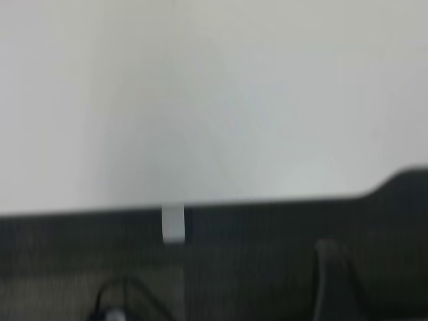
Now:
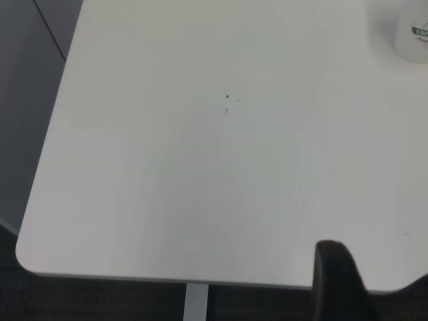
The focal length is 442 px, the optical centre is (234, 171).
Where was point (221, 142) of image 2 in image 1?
[171, 50]
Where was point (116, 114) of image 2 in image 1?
[44, 25]
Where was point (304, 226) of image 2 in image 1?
[269, 137]
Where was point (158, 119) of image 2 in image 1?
[94, 28]
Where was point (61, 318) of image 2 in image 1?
[39, 227]
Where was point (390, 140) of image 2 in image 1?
[357, 31]
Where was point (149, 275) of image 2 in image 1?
[111, 205]
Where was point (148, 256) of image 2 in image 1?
[107, 186]
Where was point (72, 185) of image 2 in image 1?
[9, 115]
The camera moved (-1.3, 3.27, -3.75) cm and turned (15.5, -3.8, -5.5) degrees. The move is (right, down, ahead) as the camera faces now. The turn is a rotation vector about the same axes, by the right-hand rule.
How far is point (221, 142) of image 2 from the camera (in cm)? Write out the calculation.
In image 1: (171, 50)
Lens distortion: small
Corrected for the turn = (171, 50) rotated by (-15.5, 3.8, 5.5) degrees = (208, 169)
Disparity in y = 169 - 142 = 27 px
Pixels from centre = 169 - 171 = -2 px
Depth = (focal length · move down - pixels from centre · move ahead) / disparity = (442 · 3.27 - (-2) · (-3.75)) / 27 = (1445.34 - 7.5) / 27 = 1437.84 / 27 = 53.3 cm
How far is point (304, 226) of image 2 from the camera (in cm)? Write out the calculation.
In image 1: (269, 137)
Lens distortion: small
Corrected for the turn = (269, 137) rotated by (-15.5, 3.8, 5.5) degrees = (297, 263)
Disparity in y = 263 - 226 = 37 px
Pixels from centre = 263 - 171 = 92 px
Depth = (focal length · move down - pixels from centre · move ahead) / disparity = (442 · 3.27 - 92 · (-3.75)) / 37 = (1445.34 - (-345)) / 37 = 1790.34 / 37 = 48.4 cm
